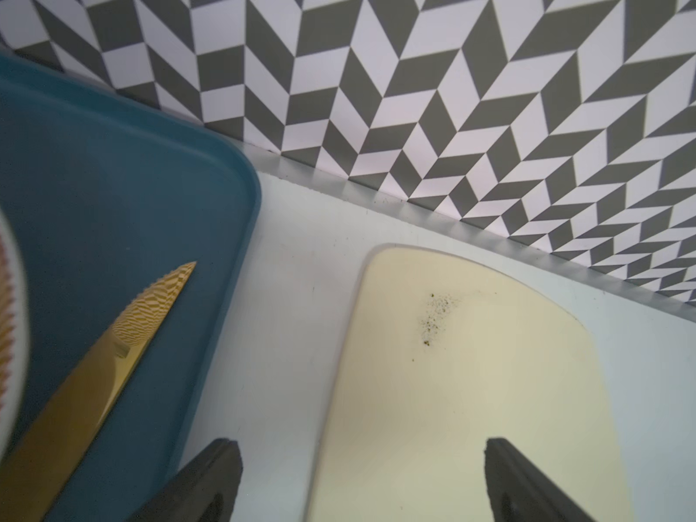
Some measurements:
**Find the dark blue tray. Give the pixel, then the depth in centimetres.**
(106,190), 16.0 cm

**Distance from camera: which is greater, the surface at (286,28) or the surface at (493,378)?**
surface at (493,378)

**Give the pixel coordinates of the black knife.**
Not in frame.

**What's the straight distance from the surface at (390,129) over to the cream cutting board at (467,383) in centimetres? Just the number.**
16.8

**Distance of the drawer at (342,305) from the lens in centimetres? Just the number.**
Not in this picture.

